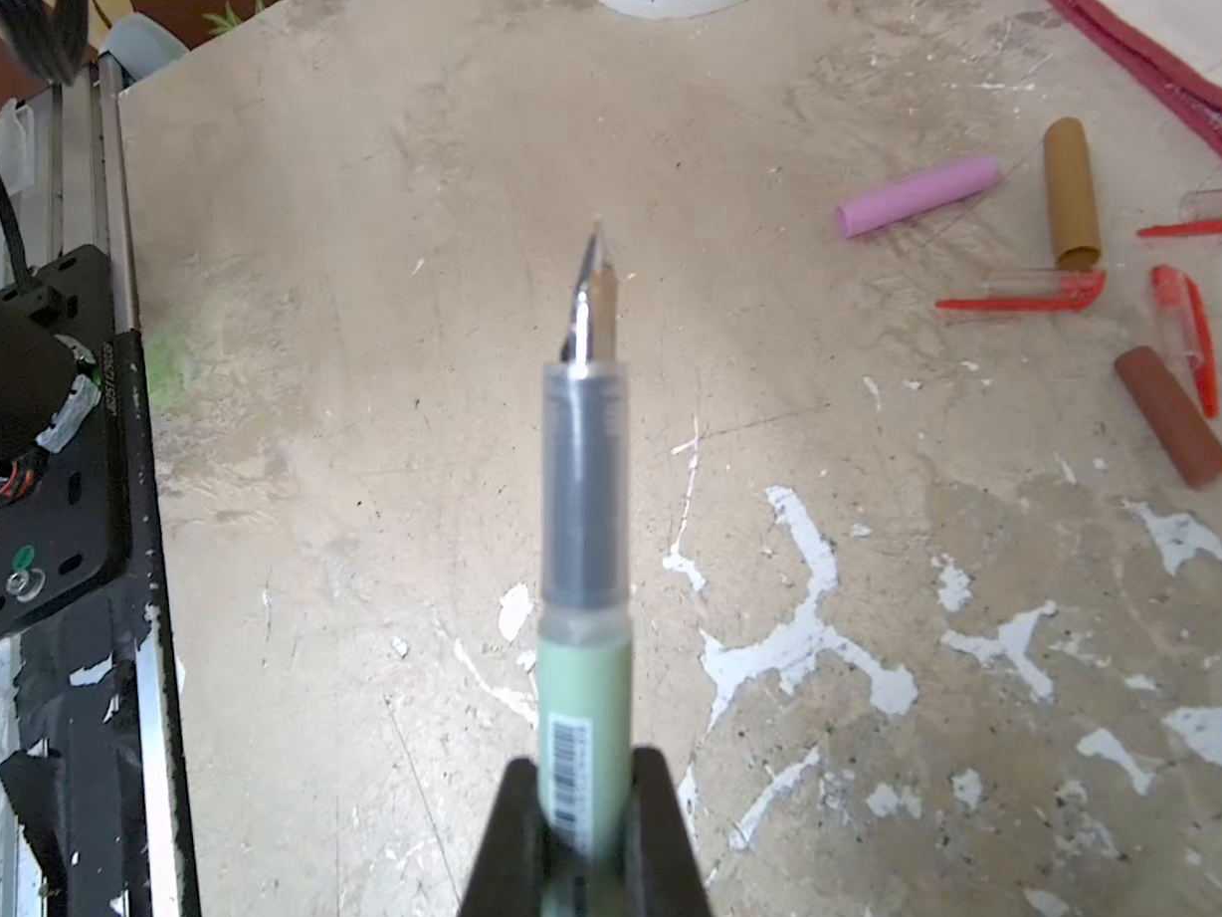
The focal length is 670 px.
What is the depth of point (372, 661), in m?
0.235
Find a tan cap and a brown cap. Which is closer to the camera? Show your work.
Tan cap: pixel (1070, 190), depth ≈ 23.4 cm
Brown cap: pixel (1173, 428), depth ≈ 19.8 cm
Compare the depths: 19.8 < 23.4
Answer: brown cap
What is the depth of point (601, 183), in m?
0.311
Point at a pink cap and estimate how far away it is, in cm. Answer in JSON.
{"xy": [917, 197], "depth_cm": 25.4}
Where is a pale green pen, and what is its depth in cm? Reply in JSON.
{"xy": [581, 672], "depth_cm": 7.7}
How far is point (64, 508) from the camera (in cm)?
28.8
